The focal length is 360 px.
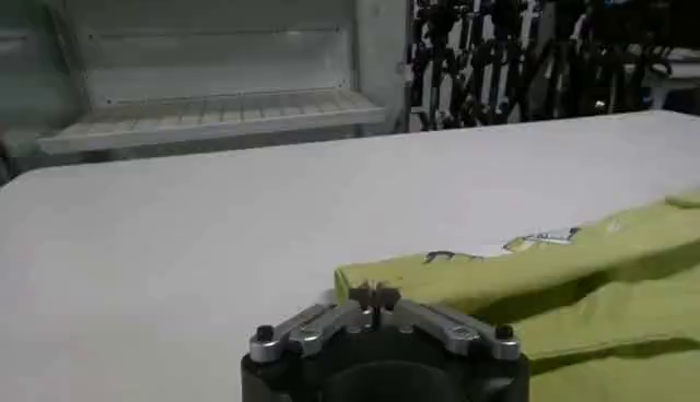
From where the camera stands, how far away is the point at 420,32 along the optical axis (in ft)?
4.193

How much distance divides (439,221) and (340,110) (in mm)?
783

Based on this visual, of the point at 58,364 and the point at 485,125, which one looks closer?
the point at 58,364

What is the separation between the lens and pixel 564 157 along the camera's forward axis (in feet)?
1.718

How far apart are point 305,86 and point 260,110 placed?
0.308m

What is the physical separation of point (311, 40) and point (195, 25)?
38.5 centimetres

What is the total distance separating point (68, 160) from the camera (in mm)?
1029

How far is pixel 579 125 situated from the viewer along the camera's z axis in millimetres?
670

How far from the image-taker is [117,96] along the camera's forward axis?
1.186m

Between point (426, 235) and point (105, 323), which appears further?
point (426, 235)

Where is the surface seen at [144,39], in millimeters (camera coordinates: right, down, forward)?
(-660, -531, 1146)

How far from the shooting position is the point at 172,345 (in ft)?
0.765

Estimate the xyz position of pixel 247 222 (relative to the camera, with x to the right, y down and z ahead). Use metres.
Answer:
(-0.107, 0.017, 0.373)

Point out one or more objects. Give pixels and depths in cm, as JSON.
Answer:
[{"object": "green cloth", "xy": [570, 273], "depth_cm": 25.3}]

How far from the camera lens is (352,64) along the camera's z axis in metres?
1.331

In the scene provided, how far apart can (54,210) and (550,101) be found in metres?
1.526

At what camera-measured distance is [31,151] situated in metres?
0.852

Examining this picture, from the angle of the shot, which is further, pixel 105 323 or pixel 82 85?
pixel 82 85
